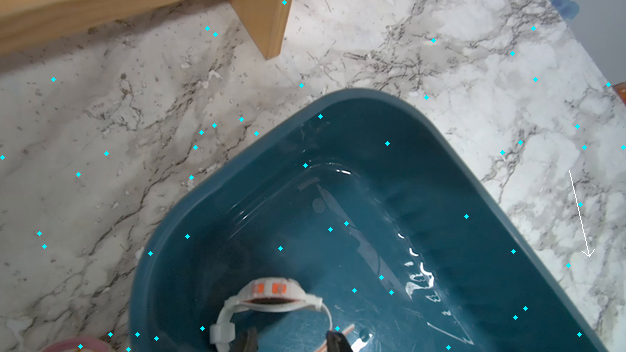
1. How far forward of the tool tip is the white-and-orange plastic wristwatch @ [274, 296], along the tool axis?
3.3 cm.
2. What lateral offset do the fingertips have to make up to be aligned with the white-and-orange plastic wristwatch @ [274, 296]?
0.8 cm left.
